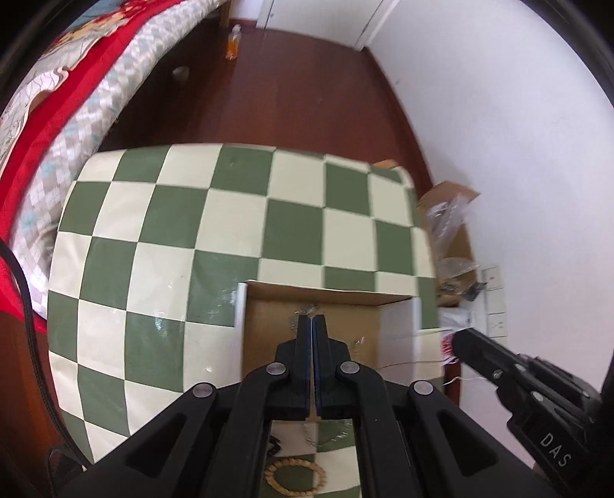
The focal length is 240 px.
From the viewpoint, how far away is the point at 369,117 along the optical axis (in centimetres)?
112.0

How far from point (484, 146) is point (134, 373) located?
1.185 metres

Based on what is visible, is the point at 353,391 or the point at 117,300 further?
the point at 117,300

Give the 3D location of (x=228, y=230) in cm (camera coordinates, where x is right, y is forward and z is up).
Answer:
(-9.3, 26.4, 3.5)

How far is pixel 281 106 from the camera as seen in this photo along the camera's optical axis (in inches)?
37.19

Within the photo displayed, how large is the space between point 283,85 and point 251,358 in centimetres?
129.1

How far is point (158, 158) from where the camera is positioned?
0.256m

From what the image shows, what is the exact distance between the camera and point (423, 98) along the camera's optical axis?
0.971 meters

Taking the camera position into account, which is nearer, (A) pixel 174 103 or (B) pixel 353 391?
(B) pixel 353 391

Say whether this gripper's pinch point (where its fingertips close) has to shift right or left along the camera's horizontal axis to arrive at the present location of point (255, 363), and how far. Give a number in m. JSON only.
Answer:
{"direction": "left", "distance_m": 0.057}

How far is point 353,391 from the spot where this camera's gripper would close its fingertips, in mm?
63

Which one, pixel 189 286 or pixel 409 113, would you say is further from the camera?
pixel 409 113

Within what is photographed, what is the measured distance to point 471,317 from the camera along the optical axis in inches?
26.24

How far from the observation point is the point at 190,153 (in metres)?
0.273

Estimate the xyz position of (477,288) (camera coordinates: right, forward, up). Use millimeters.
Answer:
(608, 682, -102)

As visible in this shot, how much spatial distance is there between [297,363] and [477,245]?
96.0 centimetres

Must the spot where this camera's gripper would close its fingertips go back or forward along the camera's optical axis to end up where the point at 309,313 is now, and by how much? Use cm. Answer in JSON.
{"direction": "forward", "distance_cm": 13.6}

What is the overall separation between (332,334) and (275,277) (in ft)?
0.310

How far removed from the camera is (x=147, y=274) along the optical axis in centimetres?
22.1

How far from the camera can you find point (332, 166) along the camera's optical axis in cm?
33.8

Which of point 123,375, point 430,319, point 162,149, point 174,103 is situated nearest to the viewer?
point 123,375

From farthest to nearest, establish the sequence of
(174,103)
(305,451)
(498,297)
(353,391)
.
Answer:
(174,103) > (498,297) > (305,451) > (353,391)

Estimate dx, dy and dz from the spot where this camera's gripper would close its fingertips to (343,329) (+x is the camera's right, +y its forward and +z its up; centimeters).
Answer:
(4.3, 14.3, -4.9)

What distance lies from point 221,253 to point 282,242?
2.90 inches

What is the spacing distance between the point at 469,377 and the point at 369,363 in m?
0.821

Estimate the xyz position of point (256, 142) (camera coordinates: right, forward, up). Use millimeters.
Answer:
(-207, 844, 471)

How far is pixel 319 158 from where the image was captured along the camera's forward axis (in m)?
0.334
